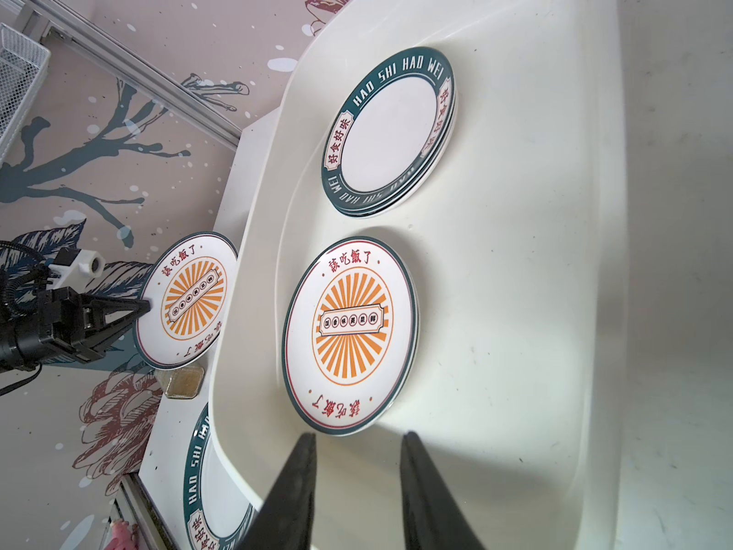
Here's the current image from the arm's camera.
Prompt: What's the z-distance of the surface at <616, 143> from the camera in metres?
Response: 0.137

Prompt: depth of the surface at <2, 266>
(in metres)
Response: 0.486

Prompt: which one is more distant the surface at <664, 107> or the surface at <40, 260>
Response: surface at <40, 260>

Prompt: The surface at <468, 529> is how far from the camera in metres?
Response: 0.063

Prompt: Compute the depth of the surface at <169, 184> in camera coordinates. (in metres)
Response: 0.663

